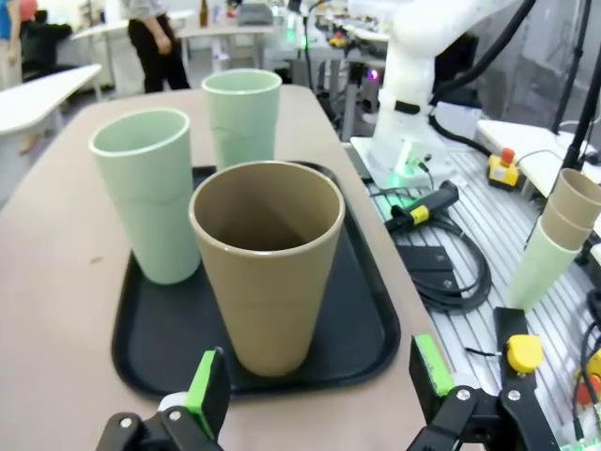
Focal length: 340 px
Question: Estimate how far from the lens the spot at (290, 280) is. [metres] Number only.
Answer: 0.173

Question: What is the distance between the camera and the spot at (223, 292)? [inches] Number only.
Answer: 7.4

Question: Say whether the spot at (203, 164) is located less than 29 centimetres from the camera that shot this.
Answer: nope

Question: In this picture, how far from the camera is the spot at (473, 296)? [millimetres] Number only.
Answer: 510

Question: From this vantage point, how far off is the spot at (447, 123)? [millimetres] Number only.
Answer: 1972

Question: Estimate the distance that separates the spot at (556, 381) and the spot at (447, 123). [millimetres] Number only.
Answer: 1907

